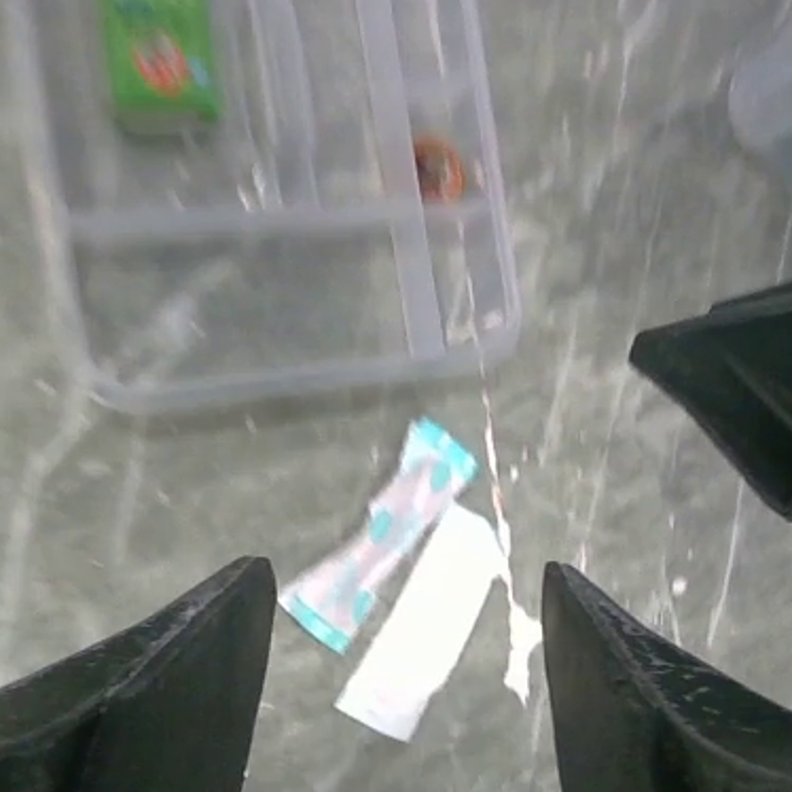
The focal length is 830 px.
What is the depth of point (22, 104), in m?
0.257
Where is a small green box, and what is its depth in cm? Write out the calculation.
Location: (151, 5)
Edges: (104, 51), (213, 39)
Size in pixels = sqrt((213 - 104)^2 + (51 - 39)^2) = 110 px
Physical size ≈ 3.3 cm
Depth = focal length * physical size / size in pixels = 830 * 3.3 / 110 = 24.9 cm
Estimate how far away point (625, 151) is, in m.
0.354
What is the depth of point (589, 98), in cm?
34.7
